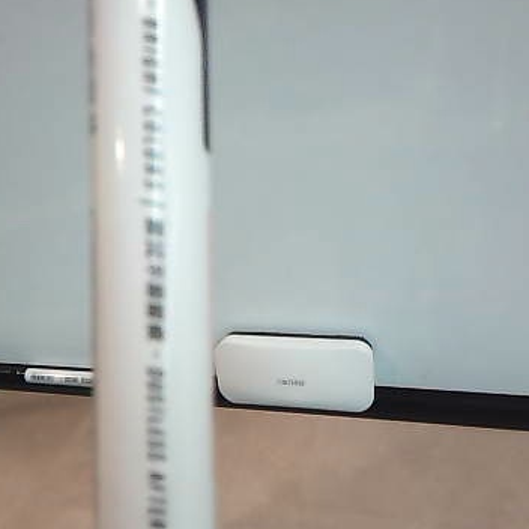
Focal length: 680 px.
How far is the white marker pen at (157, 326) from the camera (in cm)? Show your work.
Physical size ≈ 1.2 cm
Opposite edges: (95, 326), (209, 326)
Size in pixels = 209 - 95 = 114 px
Depth = focal length * physical size / size in pixels = 680 * 1.2 / 114 = 7.2 cm
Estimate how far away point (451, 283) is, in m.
0.501
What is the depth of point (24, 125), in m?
0.541
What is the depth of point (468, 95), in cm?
43.9
